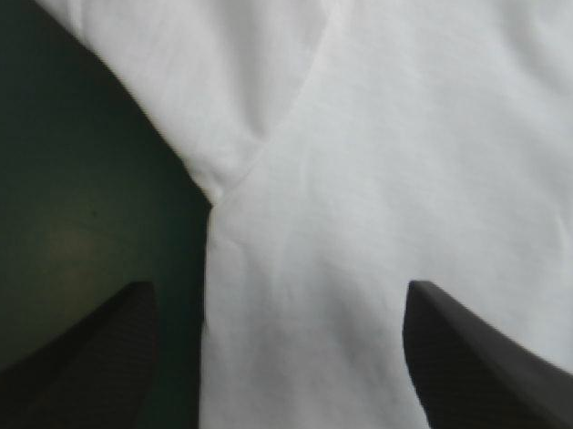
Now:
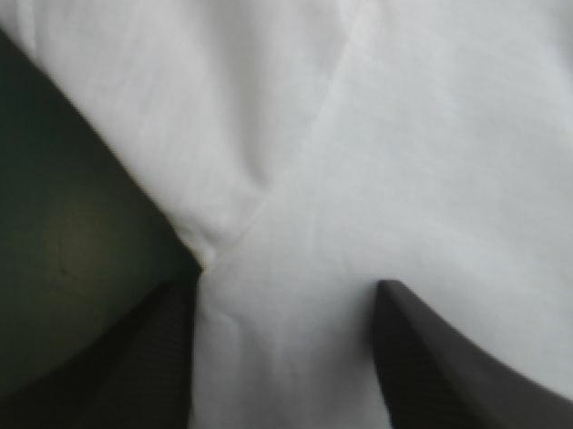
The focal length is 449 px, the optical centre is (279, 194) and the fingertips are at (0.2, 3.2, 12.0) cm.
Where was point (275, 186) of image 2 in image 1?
[272, 136]
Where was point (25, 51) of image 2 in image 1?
[73, 31]
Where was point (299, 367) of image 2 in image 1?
[294, 289]
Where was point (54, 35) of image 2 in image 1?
[98, 18]
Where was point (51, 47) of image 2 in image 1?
[95, 27]
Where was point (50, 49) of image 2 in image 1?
[94, 29]
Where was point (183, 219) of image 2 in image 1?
[197, 162]
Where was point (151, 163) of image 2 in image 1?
[172, 117]
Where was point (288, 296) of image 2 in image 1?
[284, 228]
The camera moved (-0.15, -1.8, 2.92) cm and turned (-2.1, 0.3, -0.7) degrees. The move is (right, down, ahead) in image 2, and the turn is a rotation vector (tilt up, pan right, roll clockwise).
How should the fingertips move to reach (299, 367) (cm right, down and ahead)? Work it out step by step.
Same point in image 1: (294, 289)
Lens distortion: small
With the camera's turn undone = (294, 289) rotated by (2.1, -0.3, 0.7) degrees = (290, 272)
Disparity in y = 272 - 367 = -95 px
Pixels from centre = 272 - 194 = 78 px
Depth = (focal length · move down - pixels from centre · move ahead) / disparity = (449 · (-1.8) - 78 · 2.92) / (-95) = (-808.2 - 227.76) / (-95) = -1035.96 / (-95) = 10.9 cm
Right of the camera = (x - centre x) · depth / focal length = (299 - 279) · 10.9 / 449 = 0.5 cm
Down from the camera = (y - centre y) · depth / focal length = (367 - 194) · 10.9 / 449 = 4.2 cm
From the fingertips = (right, down, depth) - fingertips = (0.5, 4.2, 10.9) - (0.2, 3.2, 12.0) = (0.3, 1.0, -1.1) cm
Between the fingers? yes
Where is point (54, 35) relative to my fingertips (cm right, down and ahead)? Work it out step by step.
Same point in image 1: (98, 18)
Lens distortion: small
With the camera's turn undone = (98, 18) rotated by (2.1, -0.3, 0.7) degrees = (95, -4)
Disparity in x = 95 - 54 = 41 px
Pixels from centre = 95 - 279 = -184 px
Depth = (focal length · move right - pixels from centre · move ahead) / disparity = (449 · (-0.15) - (-184) · 2.92) / 41 = (-67.35 - (-537.28)) / 41 = 469.93 / 41 = 11.5 cm
Right of the camera = (x - centre x) · depth / focal length = (54 - 279) · 11.5 / 449 = -5.8 cm
Down from the camera = (y - centre y) · depth / focal length = (35 - 194) · 11.5 / 449 = -4.1 cm
From the fingertips = (right, down, depth) - fingertips = (-5.8, -4.1, 11.5) - (0.2, 3.2, 12.0) = (-6.0, -7.3, -0.5) cm
Between the fingers? no
